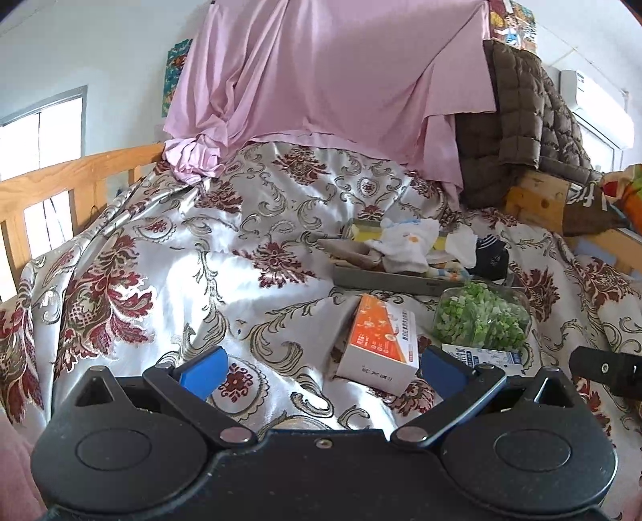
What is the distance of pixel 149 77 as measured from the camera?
0.96 metres

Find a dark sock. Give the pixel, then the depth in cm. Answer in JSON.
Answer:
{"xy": [490, 256], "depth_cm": 48.4}

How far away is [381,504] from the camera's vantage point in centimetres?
4.1

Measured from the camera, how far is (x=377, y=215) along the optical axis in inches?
28.98

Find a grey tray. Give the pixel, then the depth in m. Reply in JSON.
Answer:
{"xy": [384, 280], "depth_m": 0.491}

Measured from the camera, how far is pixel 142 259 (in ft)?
0.97

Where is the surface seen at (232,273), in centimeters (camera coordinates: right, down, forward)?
(-11.9, -0.4, 37.8)

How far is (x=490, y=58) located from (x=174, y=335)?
1.17m

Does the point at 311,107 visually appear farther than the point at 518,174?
Yes

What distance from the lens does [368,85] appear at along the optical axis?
1025 millimetres

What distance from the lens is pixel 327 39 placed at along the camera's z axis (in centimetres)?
93.5

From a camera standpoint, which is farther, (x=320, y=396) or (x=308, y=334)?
(x=308, y=334)

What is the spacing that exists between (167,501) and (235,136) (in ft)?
3.73

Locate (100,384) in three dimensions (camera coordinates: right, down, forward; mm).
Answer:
(-72, 35, 72)

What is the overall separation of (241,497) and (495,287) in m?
0.47

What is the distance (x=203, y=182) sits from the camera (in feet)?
2.21

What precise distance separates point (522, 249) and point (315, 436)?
71.0 cm

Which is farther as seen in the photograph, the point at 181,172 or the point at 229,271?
the point at 181,172

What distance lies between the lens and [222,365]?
0.408ft

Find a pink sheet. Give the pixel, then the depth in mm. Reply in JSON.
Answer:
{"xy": [321, 81], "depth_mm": 993}
